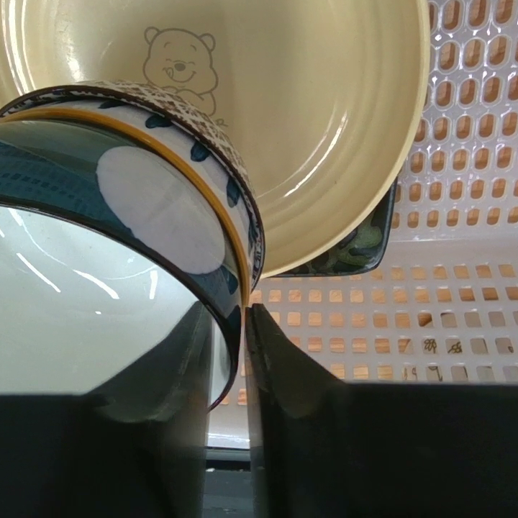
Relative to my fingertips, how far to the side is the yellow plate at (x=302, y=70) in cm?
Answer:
3.3 cm to the right
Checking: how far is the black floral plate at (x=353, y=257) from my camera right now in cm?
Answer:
22.7 cm
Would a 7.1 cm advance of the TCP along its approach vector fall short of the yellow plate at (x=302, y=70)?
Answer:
yes
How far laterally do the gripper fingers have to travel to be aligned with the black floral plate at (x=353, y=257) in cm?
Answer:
6.2 cm to the right
